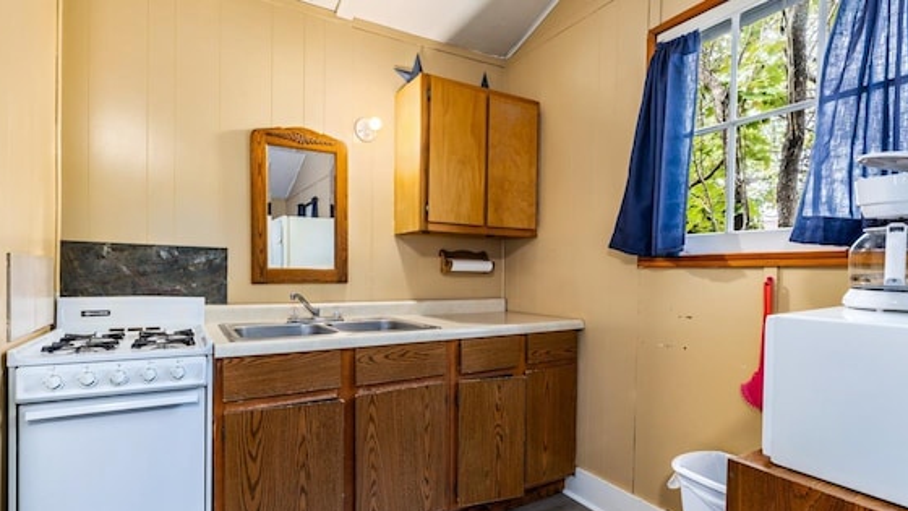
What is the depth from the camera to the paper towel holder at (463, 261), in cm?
288.5
